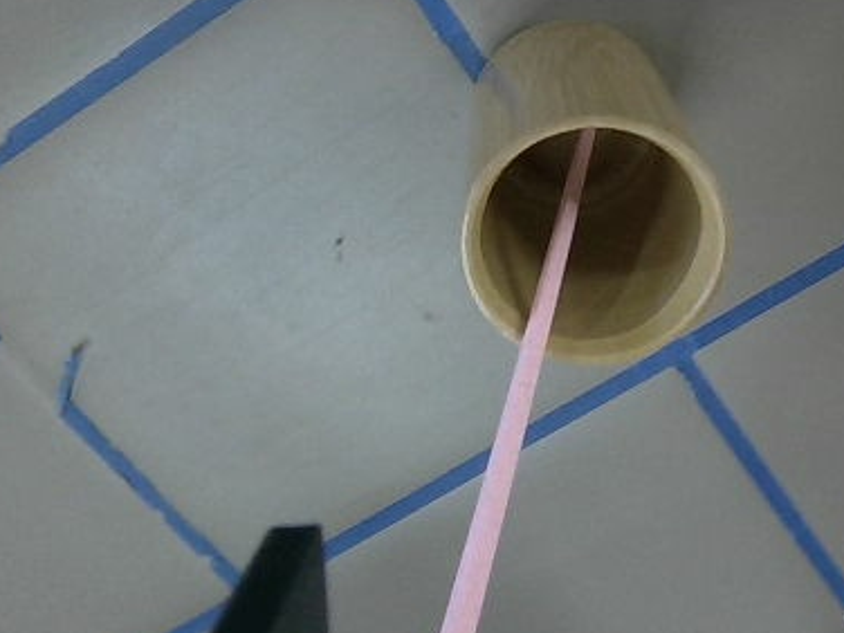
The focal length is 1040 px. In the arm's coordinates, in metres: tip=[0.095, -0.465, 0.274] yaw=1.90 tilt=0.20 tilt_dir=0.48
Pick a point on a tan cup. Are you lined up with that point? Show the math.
Tan cup: pixel (647, 259)
Spot straight below the gripper: (565, 94)
Offset right in the image ≈ 0.024 m
Offset up in the image ≈ -0.039 m
Image right, in the arm's axes = (cos(yaw), sin(yaw)) = (cos(1.90), sin(1.90)) = (-0.323, 0.946)
Image up, in the arm's axes = (-sin(yaw), cos(yaw)) = (-0.946, -0.323)
Move = offset right × image right + offset up × image up = 0.024 × (-0.323, 0.946) + (-0.039) × (-0.946, -0.323) = (0.029, 0.035) m
Goal = tip + move = (0.095, -0.465) + (0.029, 0.035) = (0.124, -0.430) m
Length of the move = √(0.029² + 0.035²) = 0.045 m
Lined up (within 0.02 m)? 0.045 ≥ 0.02, so no
